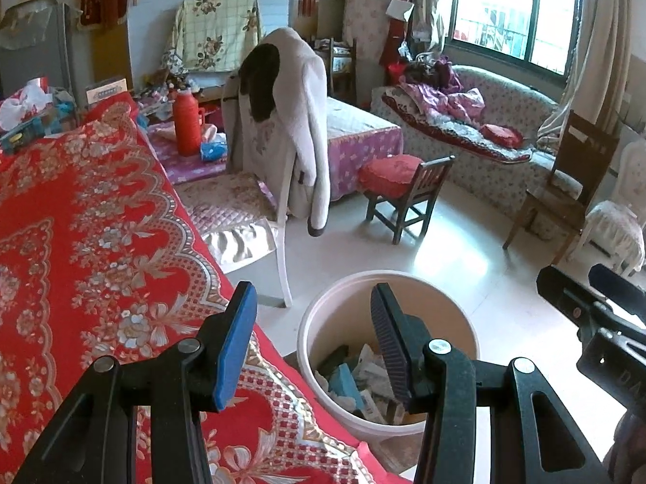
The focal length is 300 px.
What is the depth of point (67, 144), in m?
0.623
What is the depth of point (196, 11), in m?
2.072
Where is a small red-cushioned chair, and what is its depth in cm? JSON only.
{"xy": [406, 188], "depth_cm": 139.3}
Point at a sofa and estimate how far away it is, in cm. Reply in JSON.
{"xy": [512, 100], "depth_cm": 208.2}
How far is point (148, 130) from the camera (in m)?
1.668
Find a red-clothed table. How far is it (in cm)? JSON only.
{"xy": [75, 217], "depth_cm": 46.3}
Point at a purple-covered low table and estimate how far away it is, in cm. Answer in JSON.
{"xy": [360, 136], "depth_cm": 169.5}
